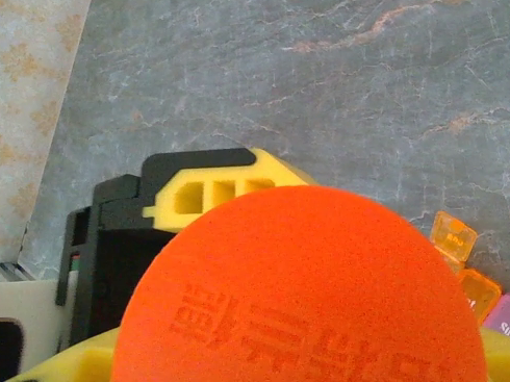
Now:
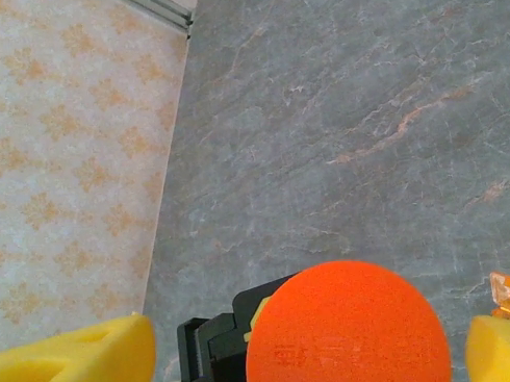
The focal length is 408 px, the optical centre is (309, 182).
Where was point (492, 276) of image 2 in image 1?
[439, 215]
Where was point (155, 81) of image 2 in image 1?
out of view
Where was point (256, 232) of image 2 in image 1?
[186, 112]
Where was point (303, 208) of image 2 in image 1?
[244, 96]
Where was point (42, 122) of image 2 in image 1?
out of view
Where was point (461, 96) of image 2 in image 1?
[455, 4]
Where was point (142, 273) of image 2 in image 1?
[47, 130]
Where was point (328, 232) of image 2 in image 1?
[268, 129]
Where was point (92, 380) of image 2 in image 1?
on the gripper
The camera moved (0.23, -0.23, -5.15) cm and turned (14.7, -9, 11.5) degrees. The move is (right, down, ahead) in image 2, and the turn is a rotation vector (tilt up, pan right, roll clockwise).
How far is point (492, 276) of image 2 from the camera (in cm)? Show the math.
Match in image 1: (439, 215)
Lens distortion: small
With the camera's turn undone = (439, 215) rotated by (-14.7, 9, -11.5) degrees = (538, 293)
Disparity in x = 538 - 492 = 46 px
Pixels from centre = 538 - 309 = 229 px
Depth = (focal length * move right - pixels from centre * move ahead) / disparity = (408 * 0.23 - 229 * (-5.15)) / 46 = (93.84 - (-1179.35)) / 46 = 1273.19 / 46 = 27.7 cm
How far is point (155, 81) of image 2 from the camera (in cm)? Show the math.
Match in image 1: out of view, so can't triangulate
Depth ≈ 77.7 cm
